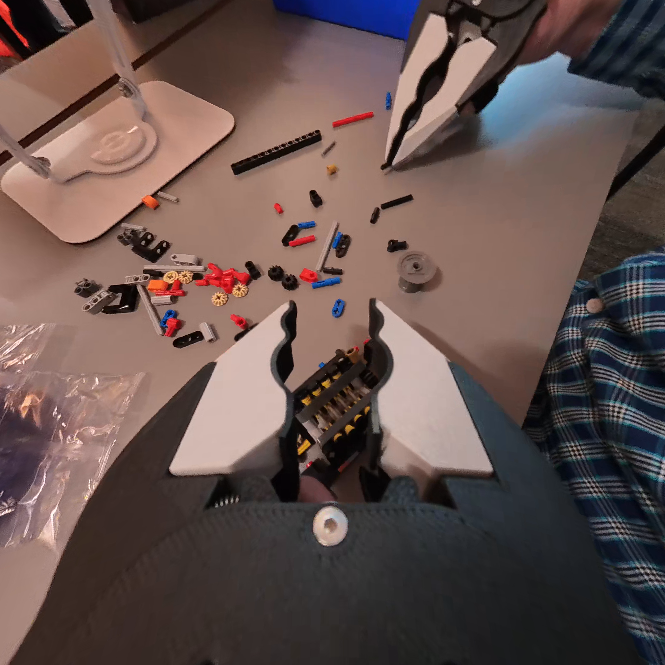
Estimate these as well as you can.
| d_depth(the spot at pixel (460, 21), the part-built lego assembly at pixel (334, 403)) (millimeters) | 42 |
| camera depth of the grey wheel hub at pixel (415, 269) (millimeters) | 209 |
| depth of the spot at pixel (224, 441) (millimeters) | 68 |
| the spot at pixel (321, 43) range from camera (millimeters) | 378 |
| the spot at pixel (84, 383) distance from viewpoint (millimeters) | 212 |
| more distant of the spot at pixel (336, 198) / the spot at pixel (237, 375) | spot at pixel (336, 198) |
